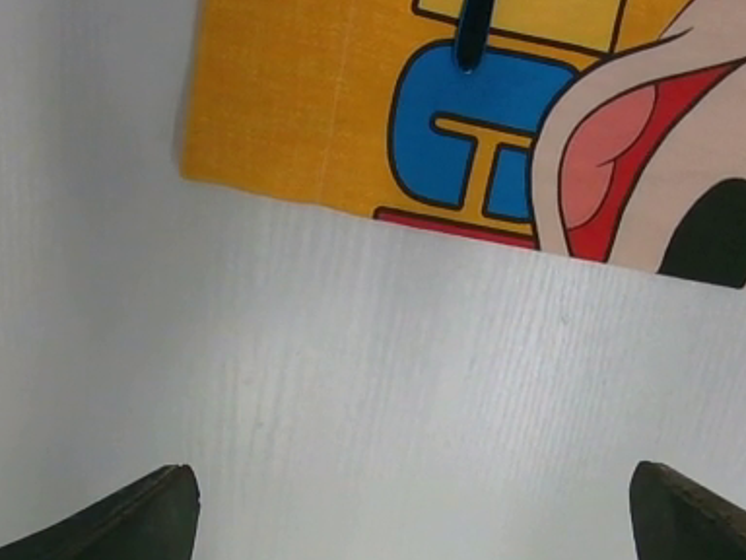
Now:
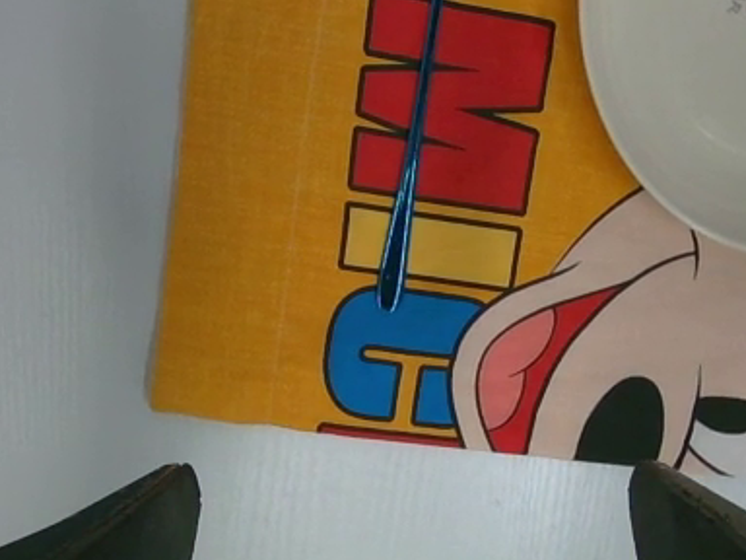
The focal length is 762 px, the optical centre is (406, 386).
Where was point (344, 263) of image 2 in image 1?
[419, 6]
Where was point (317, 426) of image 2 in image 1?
[374, 211]
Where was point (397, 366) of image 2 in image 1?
[471, 141]
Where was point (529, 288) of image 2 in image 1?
[630, 56]
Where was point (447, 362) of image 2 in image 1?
[529, 142]
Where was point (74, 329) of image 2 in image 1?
[91, 66]
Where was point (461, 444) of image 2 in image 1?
[536, 244]
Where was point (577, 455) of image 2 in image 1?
[662, 268]
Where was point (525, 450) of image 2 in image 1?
[606, 257]
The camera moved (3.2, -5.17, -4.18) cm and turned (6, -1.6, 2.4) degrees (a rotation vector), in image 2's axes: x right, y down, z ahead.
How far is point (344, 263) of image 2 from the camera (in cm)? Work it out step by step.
Same point in image 1: (419, 6)
Lens distortion: small
Without the rotation = (419, 6) rotated by (-6, 1.6, -2.4) degrees = (426, 100)
Disparity in y = 100 - 263 = -163 px
Pixels from centre = 100 - 386 = -286 px
Depth = (focal length * move down - pixels from centre * move ahead) / disparity = (762 * (-5.17) - (-286) * (-4.18)) / (-163) = (-3939.54 - 1195.48) / (-163) = -5135.02 / (-163) = 31.5 cm
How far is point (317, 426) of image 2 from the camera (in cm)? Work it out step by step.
Same point in image 1: (374, 211)
Lens distortion: small
Without the rotation = (374, 211) rotated by (-6, 1.6, -2.4) degrees = (390, 294)
Disparity in y = 294 - 426 = -132 px
Pixels from centre = 294 - 386 = -92 px
Depth = (focal length * move down - pixels from centre * move ahead) / disparity = (762 * (-5.17) - (-92) * (-4.18)) / (-132) = (-3939.54 - 384.56) / (-132) = -4324.1 / (-132) = 32.8 cm
